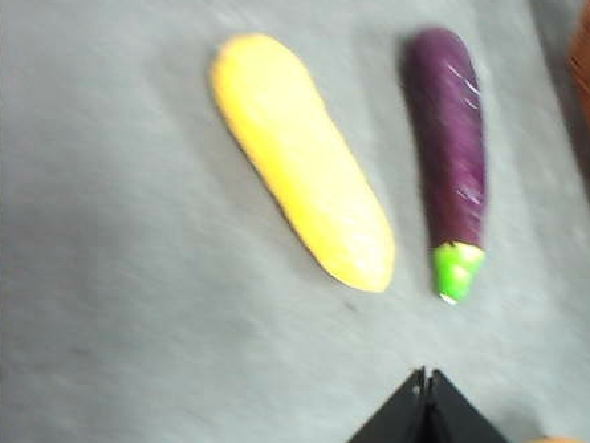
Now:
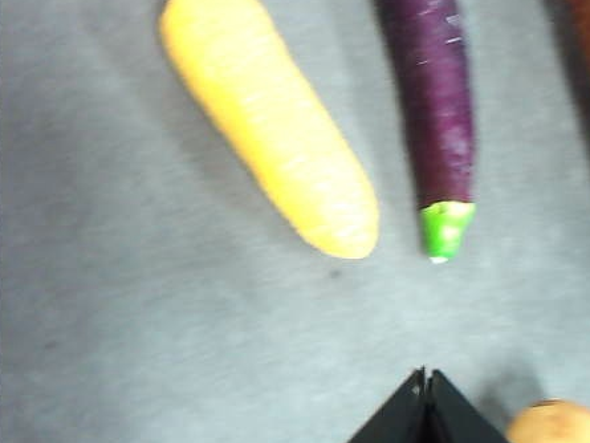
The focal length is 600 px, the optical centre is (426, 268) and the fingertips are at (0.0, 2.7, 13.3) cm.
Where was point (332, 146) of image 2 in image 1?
[356, 187]
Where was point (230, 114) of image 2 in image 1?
[267, 154]
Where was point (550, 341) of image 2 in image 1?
[553, 388]
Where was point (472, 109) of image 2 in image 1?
[485, 168]
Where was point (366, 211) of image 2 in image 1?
[384, 247]
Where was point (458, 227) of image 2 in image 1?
[468, 270]
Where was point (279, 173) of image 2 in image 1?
[307, 206]
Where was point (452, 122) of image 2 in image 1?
[467, 174]
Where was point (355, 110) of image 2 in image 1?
[378, 163]
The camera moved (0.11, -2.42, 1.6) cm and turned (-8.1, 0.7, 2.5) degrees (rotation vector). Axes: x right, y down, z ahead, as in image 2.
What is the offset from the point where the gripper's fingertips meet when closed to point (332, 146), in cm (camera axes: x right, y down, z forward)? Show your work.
Match in image 1: (356, 187)
Lens distortion: small
Corrected for the turn = (356, 187) rotated by (8.1, -0.7, -2.5) degrees = (341, 102)
Shift in y = 102 - 146 = -44 px
Pixels from centre = 102 - 268 = -166 px
Depth = (focal length * move down - pixels from centre * move ahead) / shift = (600 * (-2.42) - (-166) * 1.6) / (-44) = (-1452 - (-265.6)) / (-44) = -1186.4 / (-44) = 27.0 cm
Right of the camera = (x - centre x) * depth / focal length = (332 - 426) * 27.0 / 600 = -4.2 cm
Down from the camera = (y - centre y) * depth / focal length = (146 - 268) * 27.0 / 600 = -5.5 cm
From the fingertips = (right, down, depth) - fingertips = (-4.2, -5.5, 27.0) - (0.0, 2.7, 13.3) = (-4.2, -8.2, 13.7) cm
Between the fingers? no
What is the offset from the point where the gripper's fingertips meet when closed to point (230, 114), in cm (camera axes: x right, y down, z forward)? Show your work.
Match in image 1: (267, 154)
Lens distortion: small
Corrected for the turn = (267, 154) rotated by (8.1, -0.7, -2.5) degrees = (246, 70)
Shift in y = 70 - 114 = -44 px
Pixels from centre = 70 - 268 = -198 px
Depth = (focal length * move down - pixels from centre * move ahead) / shift = (600 * (-2.42) - (-198) * 1.6) / (-44) = (-1452 - (-316.8)) / (-44) = -1135.2 / (-44) = 25.8 cm
Right of the camera = (x - centre x) * depth / focal length = (230 - 426) * 25.8 / 600 = -8.4 cm
Down from the camera = (y - centre y) * depth / focal length = (114 - 268) * 25.8 / 600 = -6.6 cm
From the fingertips = (right, down, depth) - fingertips = (-8.4, -6.6, 25.8) - (0.0, 2.7, 13.3) = (-8.4, -9.3, 12.5) cm
Between the fingers? no
